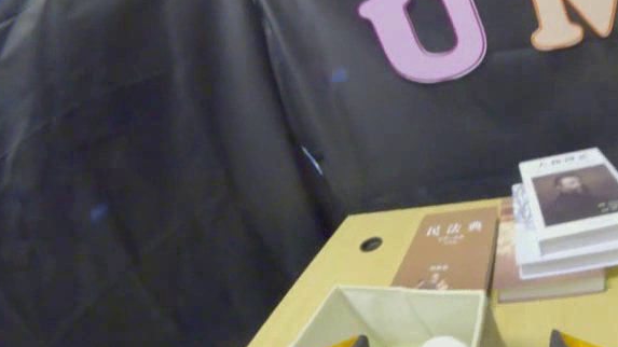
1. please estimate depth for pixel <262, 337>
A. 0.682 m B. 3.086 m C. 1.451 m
A
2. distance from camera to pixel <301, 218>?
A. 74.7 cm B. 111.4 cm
B
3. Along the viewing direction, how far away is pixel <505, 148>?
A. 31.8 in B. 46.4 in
A
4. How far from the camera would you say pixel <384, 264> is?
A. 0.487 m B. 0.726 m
B
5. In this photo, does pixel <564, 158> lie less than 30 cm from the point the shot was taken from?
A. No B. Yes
A
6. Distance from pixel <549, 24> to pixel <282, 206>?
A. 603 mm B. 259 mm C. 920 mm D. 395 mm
C
